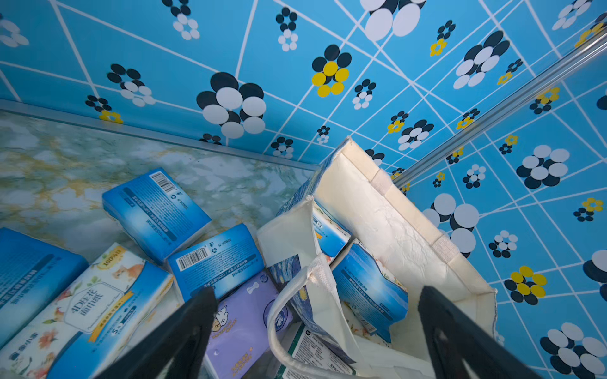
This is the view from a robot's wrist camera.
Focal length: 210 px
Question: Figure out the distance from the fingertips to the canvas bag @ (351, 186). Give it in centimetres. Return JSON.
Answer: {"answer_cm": 30.8}

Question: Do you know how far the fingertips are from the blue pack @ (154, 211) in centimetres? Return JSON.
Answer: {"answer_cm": 35.7}

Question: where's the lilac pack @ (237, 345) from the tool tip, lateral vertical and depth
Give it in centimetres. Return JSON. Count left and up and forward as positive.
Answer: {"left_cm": 11.7, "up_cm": -27.2, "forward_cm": 11.9}

